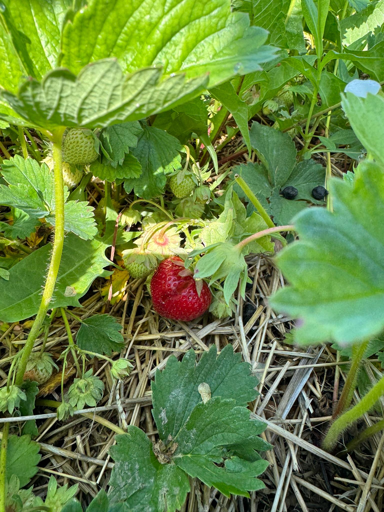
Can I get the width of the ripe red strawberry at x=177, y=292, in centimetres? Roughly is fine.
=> My estimate is 3 centimetres.
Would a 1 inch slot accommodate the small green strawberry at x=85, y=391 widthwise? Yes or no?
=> Yes.
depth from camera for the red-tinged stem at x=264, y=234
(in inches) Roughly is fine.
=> Around 10 inches.
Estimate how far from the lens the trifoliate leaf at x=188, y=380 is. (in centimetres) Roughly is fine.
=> Approximately 26 centimetres.
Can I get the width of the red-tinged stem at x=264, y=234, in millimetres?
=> 3 millimetres wide.
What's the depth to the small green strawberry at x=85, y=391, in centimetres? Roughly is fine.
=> Depth: 25 centimetres.
